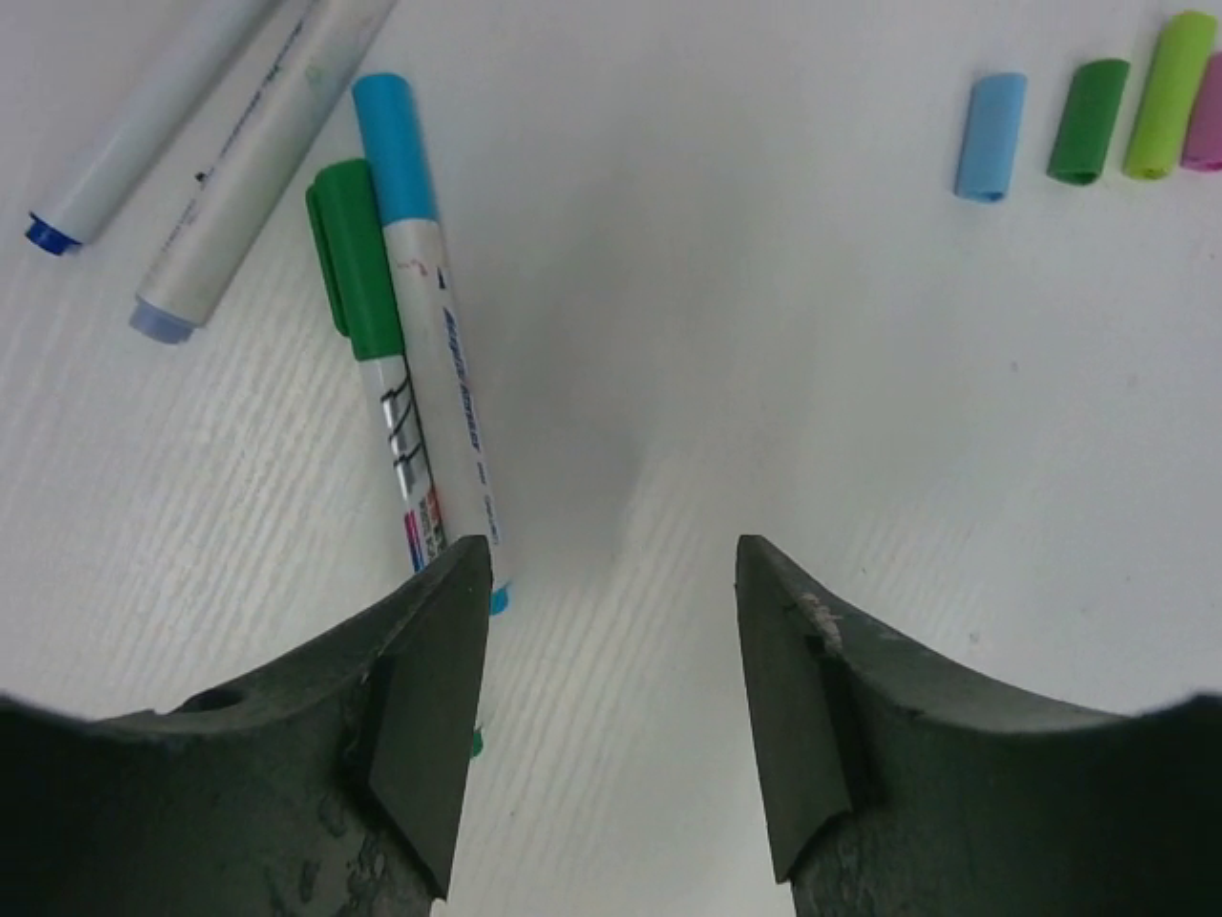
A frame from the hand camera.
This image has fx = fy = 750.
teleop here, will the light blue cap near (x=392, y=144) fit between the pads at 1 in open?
Yes
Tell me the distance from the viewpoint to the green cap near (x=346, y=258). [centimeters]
About 15.7 cm from the camera.
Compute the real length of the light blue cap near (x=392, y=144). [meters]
0.030 m.
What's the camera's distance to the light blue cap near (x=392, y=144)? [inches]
The camera is 6.2 in from the light blue cap near (x=392, y=144).
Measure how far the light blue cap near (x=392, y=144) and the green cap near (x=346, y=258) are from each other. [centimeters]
~2.6 cm
